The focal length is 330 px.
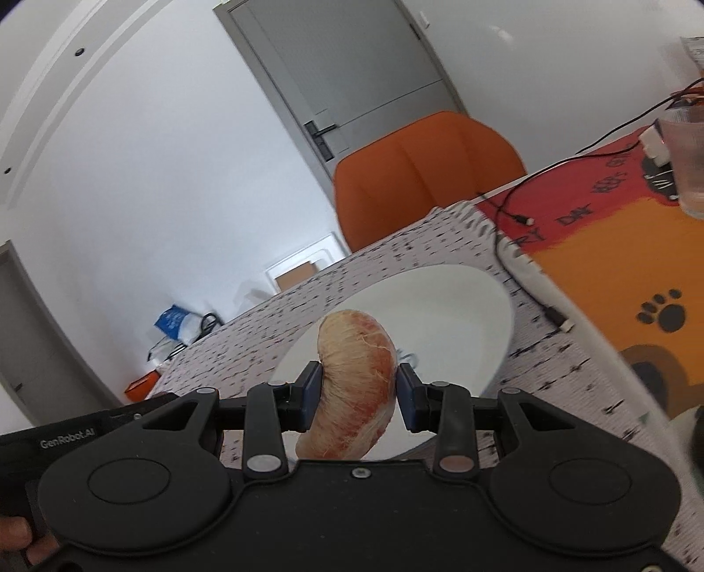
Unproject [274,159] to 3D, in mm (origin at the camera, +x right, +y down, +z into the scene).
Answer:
(-465, -696, 1608)

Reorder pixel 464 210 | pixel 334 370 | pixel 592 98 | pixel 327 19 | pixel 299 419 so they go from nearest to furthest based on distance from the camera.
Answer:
1. pixel 299 419
2. pixel 334 370
3. pixel 464 210
4. pixel 592 98
5. pixel 327 19

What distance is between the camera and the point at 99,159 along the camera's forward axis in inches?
59.61

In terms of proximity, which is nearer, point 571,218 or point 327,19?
point 571,218

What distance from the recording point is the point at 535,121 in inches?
36.50

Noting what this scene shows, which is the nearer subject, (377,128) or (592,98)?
(592,98)

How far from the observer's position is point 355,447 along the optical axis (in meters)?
0.12

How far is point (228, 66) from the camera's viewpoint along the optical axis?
53.67 inches

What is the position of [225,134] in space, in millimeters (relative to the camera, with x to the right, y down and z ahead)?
(-742, -850, 1536)

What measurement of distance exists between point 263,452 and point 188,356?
63.5cm

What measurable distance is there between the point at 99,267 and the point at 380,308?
244.9 cm

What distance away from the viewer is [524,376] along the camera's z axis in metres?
0.19

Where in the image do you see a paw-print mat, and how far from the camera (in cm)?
(637, 286), 18.8 cm

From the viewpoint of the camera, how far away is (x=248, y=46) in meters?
1.32

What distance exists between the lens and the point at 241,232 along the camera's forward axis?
1.78 meters

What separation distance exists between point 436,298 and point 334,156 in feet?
4.97

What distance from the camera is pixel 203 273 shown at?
1.88 m

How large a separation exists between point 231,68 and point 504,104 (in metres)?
1.38
